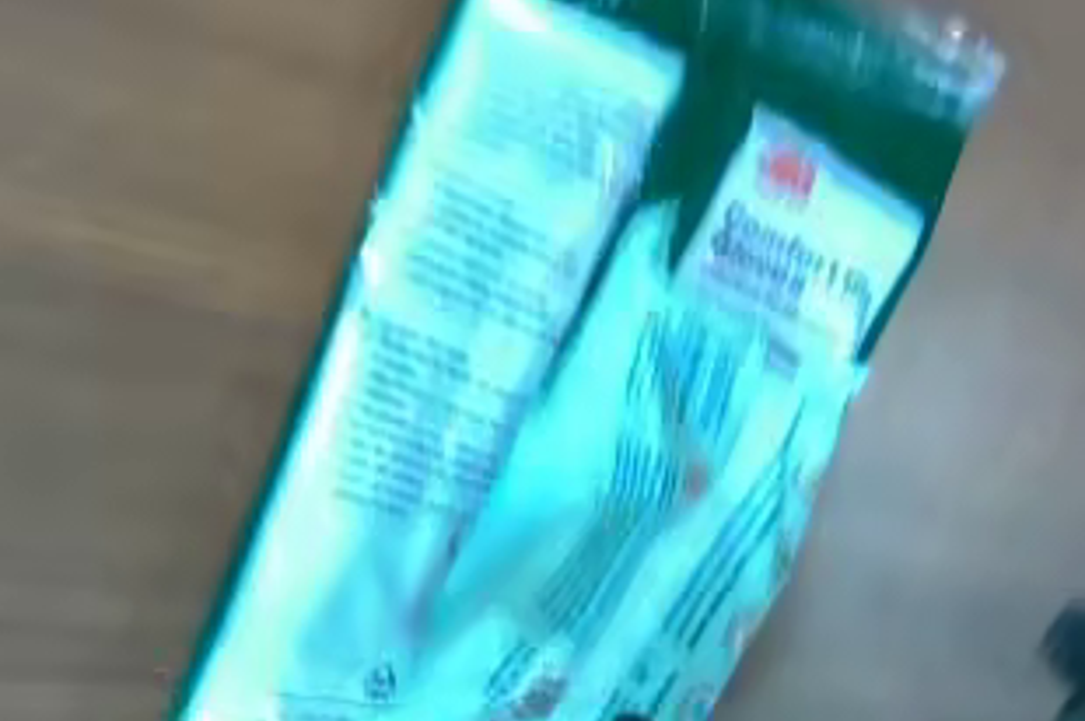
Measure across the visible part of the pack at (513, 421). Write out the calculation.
Real size ≈ 11.1 cm
Edge pixels: (323, 341), (800, 543)
Apparent size = sqrt((800 - 323)^2 + (543 - 341)^2) = 518 px
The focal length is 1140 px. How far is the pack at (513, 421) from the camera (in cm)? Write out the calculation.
Depth = focal length * real size / apparent size = 1140 * 11.1 / 518 = 24.4 cm
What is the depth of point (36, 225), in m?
0.22
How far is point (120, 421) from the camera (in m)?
0.23
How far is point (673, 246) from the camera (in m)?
0.26
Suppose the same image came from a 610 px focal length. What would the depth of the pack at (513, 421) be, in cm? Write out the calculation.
Depth = focal length * real size / apparent size = 610 * 11.1 / 518 = 13.1 cm
